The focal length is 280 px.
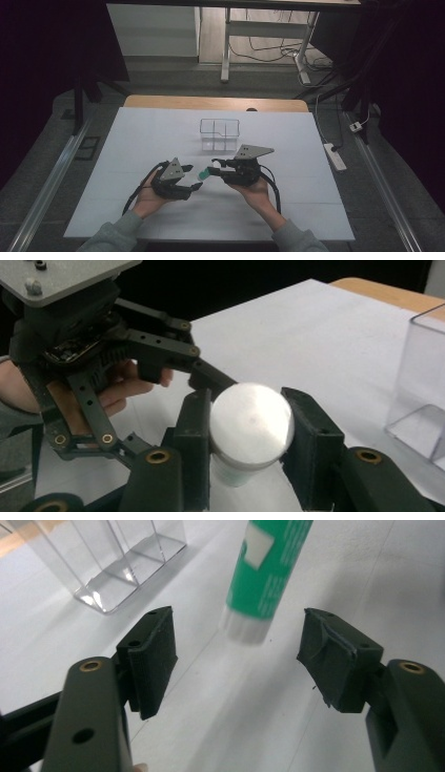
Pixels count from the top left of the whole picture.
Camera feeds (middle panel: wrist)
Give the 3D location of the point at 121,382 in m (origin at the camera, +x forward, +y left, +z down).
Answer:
(0.208, 0.075, -0.002)

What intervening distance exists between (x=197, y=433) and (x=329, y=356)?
0.990ft

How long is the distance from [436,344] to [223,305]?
869 mm

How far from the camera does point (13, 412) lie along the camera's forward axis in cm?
22.1

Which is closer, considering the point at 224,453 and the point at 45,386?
the point at 224,453

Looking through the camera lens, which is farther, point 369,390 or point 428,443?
point 369,390

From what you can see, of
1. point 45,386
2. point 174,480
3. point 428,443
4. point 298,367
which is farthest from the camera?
point 298,367

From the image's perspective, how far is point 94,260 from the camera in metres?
0.133

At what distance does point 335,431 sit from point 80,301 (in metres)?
0.140

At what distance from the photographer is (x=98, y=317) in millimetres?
168

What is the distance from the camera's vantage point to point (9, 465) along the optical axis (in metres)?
1.381

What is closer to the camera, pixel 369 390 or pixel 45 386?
pixel 45 386

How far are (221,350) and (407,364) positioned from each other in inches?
9.46

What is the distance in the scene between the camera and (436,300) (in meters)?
0.440

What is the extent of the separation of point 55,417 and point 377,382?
28.3 centimetres

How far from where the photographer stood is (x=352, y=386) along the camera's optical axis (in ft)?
0.942

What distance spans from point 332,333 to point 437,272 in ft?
5.089

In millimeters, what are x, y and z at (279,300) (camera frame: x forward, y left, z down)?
(492, -100, -148)

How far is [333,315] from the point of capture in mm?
417

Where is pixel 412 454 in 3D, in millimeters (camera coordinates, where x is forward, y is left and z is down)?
(214, -147, 53)

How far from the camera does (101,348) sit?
0.558ft

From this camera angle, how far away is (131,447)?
0.143m

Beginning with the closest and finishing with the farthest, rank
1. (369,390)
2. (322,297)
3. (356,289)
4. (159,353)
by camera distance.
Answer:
(159,353), (369,390), (322,297), (356,289)
